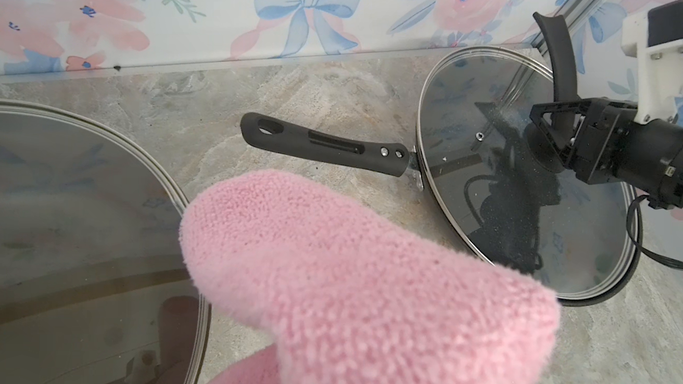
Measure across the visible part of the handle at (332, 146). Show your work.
True size ~ 16.5 cm
Opposite edges: (240, 127), (408, 163)
Apparent size = sqrt((408 - 240)**2 + (163 - 127)**2) = 172 px
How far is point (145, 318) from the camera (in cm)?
30.4
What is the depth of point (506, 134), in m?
0.429
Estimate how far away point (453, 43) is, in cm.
64.5
